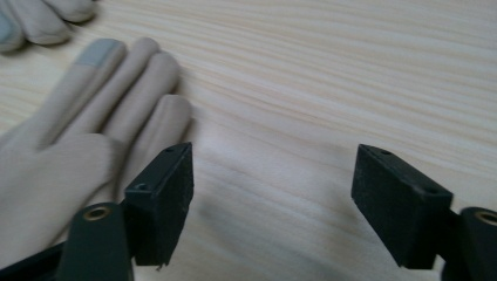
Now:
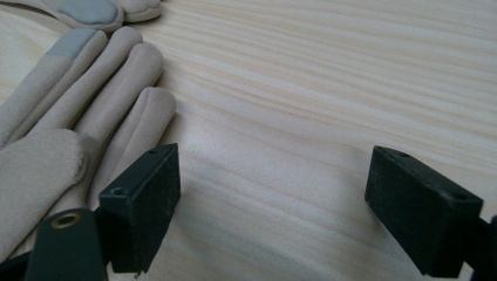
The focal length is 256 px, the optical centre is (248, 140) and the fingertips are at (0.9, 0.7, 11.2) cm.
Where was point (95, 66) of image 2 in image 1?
[118, 75]
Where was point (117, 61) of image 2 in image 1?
[138, 70]
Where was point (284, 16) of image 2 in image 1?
[291, 26]
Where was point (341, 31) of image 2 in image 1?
[346, 40]
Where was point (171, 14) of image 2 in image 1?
[186, 24]
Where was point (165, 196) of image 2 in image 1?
[181, 193]
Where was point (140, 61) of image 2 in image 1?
[158, 70]
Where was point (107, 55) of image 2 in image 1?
[128, 64]
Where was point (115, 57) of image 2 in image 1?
[136, 67]
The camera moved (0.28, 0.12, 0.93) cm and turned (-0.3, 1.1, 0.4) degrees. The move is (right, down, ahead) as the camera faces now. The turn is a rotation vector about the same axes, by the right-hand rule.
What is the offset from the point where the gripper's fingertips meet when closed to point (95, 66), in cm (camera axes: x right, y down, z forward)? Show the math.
Same point in image 1: (118, 75)
Lens distortion: small
Corrected for the turn = (118, 75) rotated by (0.3, -1.1, -0.4) degrees = (111, 74)
Parallax in x = 111 - 95 = 16 px
Pixels from centre = 111 - 248 = -137 px
Depth = (focal length × move right - pixels from centre × move ahead) / parallax = (256 × 0.28 - (-137) × 0.93) / 16 = (71.68 - (-127.41)) / 16 = 199.09 / 16 = 12.4 cm
Right of the camera = (x - centre x) × depth / focal length = (95 - 248) × 12.4 / 256 = -7.4 cm
Down from the camera = (y - centre y) × depth / focal length = (66 - 140) × 12.4 / 256 = -3.6 cm
Offset = (right, down, depth) - fingertips = (-7.4, -3.6, 12.4) - (0.9, 0.7, 11.2) = (-8.3, -4.3, 1.2) cm
Would the fingertips close on that exact spot? no
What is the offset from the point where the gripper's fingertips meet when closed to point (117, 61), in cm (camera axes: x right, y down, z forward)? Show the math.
Same point in image 1: (138, 70)
Lens distortion: small
Corrected for the turn = (138, 70) rotated by (0.3, -1.1, -0.4) degrees = (131, 69)
Parallax in x = 131 - 117 = 14 px
Pixels from centre = 131 - 248 = -117 px
Depth = (focal length × move right - pixels from centre × move ahead) / parallax = (256 × 0.28 - (-117) × 0.93) / 14 = (71.68 - (-108.81)) / 14 = 180.49 / 14 = 12.9 cm
Right of the camera = (x - centre x) × depth / focal length = (117 - 248) × 12.9 / 256 = -6.6 cm
Down from the camera = (y - centre y) × depth / focal length = (61 - 140) × 12.9 / 256 = -4.0 cm
Offset = (right, down, depth) - fingertips = (-6.6, -4.0, 12.9) - (0.9, 0.7, 11.2) = (-7.5, -4.7, 1.7) cm
Would the fingertips close on that exact spot? no
